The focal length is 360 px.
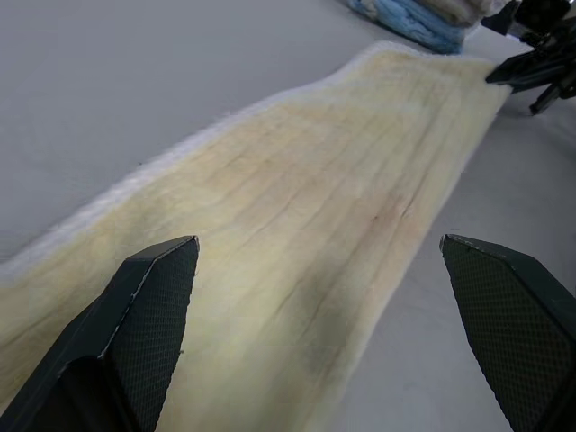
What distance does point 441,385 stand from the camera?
0.130 metres

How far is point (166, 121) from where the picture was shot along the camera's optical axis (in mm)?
199

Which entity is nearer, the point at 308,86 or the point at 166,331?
the point at 166,331

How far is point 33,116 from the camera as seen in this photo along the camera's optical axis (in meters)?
0.175

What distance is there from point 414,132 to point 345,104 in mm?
52

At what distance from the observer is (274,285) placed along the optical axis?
13.1cm

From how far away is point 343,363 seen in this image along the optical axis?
0.401ft

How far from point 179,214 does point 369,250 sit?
0.276 feet

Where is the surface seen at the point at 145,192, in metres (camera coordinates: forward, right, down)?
(0.157, -0.063, -0.012)

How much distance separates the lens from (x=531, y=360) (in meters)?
0.065

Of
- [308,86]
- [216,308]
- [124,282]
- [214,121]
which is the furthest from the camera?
[308,86]

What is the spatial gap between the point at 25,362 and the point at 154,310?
2.36 inches

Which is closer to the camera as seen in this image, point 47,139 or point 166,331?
point 166,331

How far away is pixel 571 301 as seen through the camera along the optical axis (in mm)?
64

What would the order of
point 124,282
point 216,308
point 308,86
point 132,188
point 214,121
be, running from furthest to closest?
point 308,86
point 214,121
point 132,188
point 216,308
point 124,282

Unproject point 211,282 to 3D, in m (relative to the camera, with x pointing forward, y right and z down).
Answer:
(0.126, -0.027, 0.023)

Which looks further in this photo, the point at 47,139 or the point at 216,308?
the point at 47,139

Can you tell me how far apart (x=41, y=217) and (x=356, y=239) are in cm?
13.1

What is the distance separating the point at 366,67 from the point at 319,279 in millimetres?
242

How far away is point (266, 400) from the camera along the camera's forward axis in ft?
0.348

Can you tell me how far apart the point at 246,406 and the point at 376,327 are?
2.36 inches

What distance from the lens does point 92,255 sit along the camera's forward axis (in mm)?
128

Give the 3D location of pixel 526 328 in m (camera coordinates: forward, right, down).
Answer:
(0.067, 0.046, 0.021)
